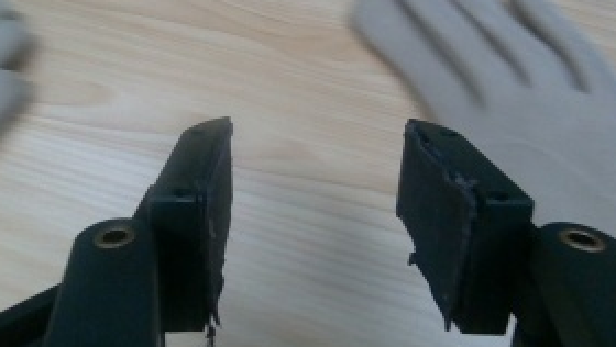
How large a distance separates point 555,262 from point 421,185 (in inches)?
1.19

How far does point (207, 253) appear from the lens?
7.7cm

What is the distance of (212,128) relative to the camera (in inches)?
4.01

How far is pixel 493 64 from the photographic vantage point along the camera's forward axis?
0.632 feet

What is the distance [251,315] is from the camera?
0.154 meters

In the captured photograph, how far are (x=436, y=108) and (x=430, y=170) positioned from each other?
112 millimetres

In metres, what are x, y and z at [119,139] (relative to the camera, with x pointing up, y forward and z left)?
(0.013, 0.182, 0.074)

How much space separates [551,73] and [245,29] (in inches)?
5.11

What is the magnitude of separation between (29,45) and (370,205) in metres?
0.166

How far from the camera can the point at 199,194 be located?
7.4 cm

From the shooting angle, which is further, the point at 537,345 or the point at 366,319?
the point at 366,319

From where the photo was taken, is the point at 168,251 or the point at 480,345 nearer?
the point at 168,251

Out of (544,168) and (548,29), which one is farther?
(548,29)

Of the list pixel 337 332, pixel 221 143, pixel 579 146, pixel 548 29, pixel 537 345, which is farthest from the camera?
pixel 548 29

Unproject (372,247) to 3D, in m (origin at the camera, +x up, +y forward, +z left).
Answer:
(-0.025, 0.170, -0.022)

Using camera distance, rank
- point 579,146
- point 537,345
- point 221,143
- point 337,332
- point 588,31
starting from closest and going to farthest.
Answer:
point 537,345
point 221,143
point 337,332
point 579,146
point 588,31

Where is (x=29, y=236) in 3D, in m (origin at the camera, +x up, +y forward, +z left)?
(-0.022, 0.159, 0.096)

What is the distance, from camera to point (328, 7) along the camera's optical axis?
231mm

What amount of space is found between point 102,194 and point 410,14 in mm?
151

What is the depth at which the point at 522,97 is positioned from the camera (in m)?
0.185

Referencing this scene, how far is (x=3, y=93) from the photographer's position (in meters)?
0.181

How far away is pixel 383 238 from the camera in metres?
0.172

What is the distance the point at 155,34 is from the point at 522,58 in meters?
0.158
